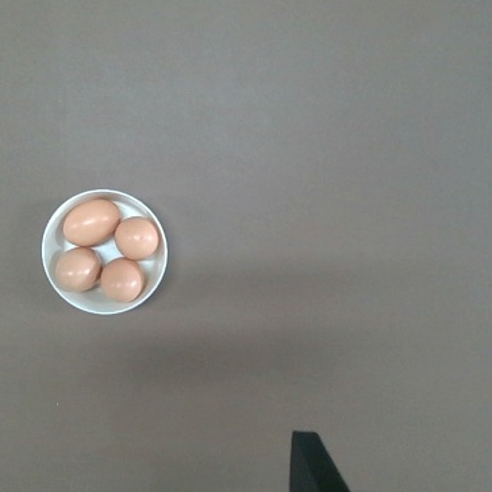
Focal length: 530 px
Q1. lateral/vertical alignment correction for the brown egg at (89, 223)
A1. left: 0.069 meters; up: 0.047 meters

Q2. How far should you strafe to line up with the bowl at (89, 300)?
A2. left: 0.070 meters

Q3. Along the line the hand is pointing, how far ahead of the fingertips does the brown egg at (89, 223) lie?
A3. 0.345 meters

